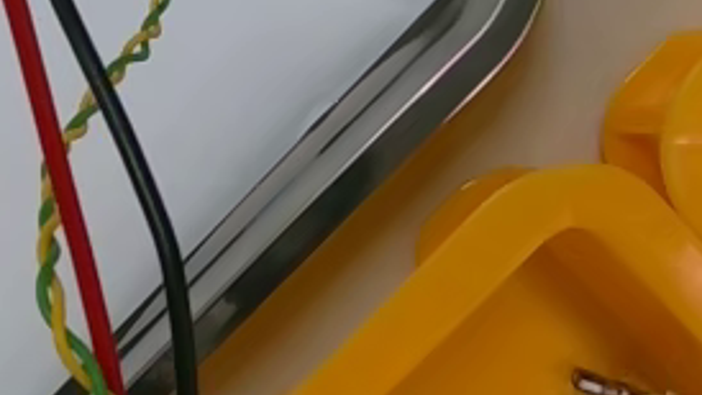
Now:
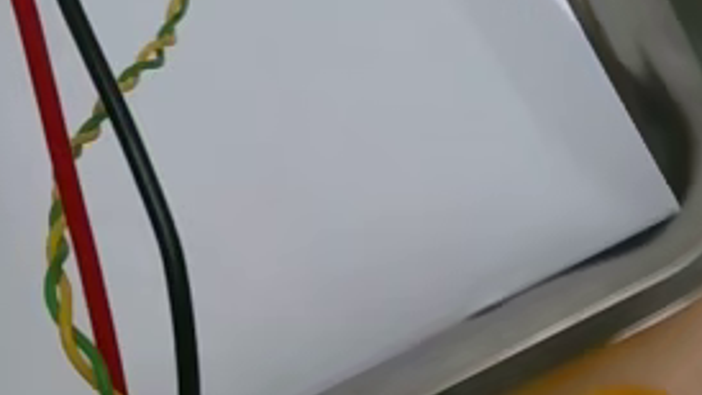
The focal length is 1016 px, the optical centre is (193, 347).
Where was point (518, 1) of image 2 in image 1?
out of view
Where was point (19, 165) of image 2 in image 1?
out of view
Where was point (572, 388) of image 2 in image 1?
[445, 188]
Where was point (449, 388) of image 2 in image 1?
[302, 214]
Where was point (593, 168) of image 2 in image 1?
out of view
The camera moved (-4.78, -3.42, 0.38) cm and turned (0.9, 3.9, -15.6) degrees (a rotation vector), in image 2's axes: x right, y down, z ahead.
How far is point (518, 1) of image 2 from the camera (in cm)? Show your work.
Match in image 1: out of view, so can't triangulate
Estimated depth ≈ 26.4 cm
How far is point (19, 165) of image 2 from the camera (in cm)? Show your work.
Match in image 1: out of view, so can't triangulate
Estimated depth ≈ 28.3 cm
